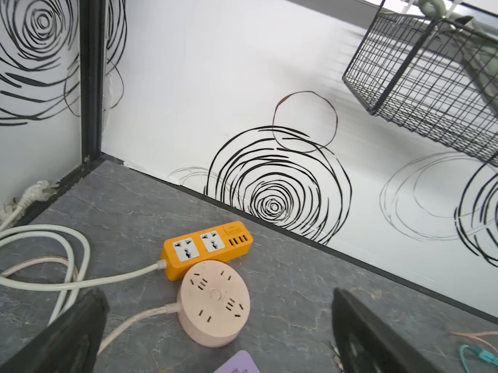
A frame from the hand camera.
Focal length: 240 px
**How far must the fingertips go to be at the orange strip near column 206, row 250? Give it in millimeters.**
Looks like 311 millimeters.

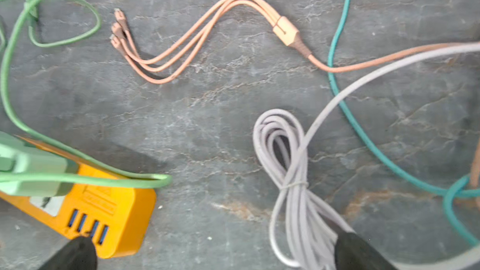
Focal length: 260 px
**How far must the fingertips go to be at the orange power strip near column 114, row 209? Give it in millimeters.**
Looks like 122 millimeters.

